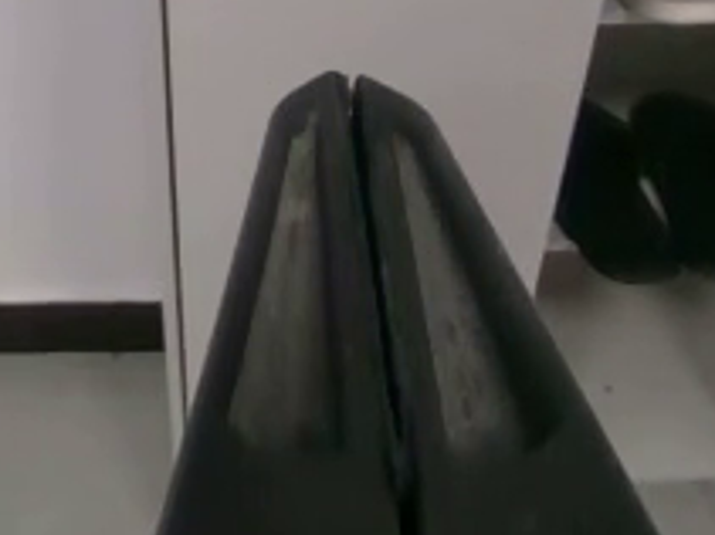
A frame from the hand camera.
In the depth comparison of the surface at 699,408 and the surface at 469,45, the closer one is the surface at 469,45.
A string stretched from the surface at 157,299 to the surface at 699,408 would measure 0.518 m.
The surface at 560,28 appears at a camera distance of 0.597 m.
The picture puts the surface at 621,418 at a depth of 0.971 m.
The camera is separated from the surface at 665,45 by 0.962 m.
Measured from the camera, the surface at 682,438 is 0.971 m away.
